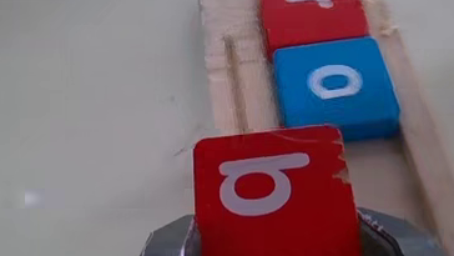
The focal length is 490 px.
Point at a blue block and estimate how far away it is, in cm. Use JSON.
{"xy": [333, 83], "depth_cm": 12.8}
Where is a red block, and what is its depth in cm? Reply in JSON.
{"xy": [272, 191], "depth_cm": 9.8}
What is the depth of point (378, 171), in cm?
12.3
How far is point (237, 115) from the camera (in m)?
0.135
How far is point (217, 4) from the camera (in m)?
0.156
